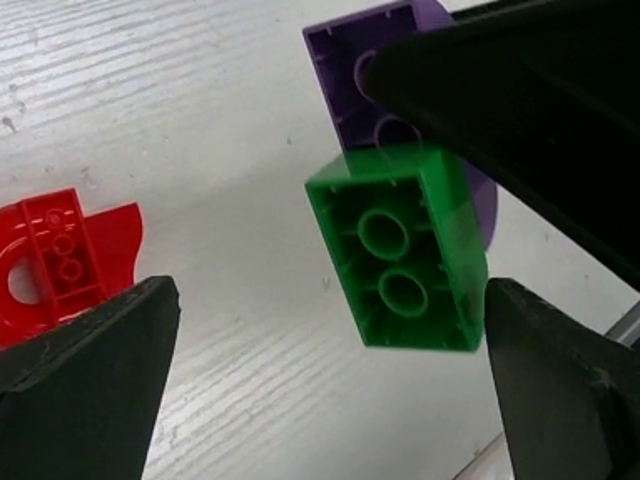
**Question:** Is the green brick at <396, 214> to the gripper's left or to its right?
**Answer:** It's right for the green brick at <396, 214>.

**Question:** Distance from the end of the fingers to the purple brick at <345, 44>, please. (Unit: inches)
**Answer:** Close to 2.3 inches.

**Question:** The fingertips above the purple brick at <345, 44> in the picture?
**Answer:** No.

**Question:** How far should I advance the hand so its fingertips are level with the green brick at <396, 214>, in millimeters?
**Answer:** 12 millimeters forward.

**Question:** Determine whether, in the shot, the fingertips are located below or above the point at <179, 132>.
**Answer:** In the shot, the fingertips are below the point at <179, 132>.

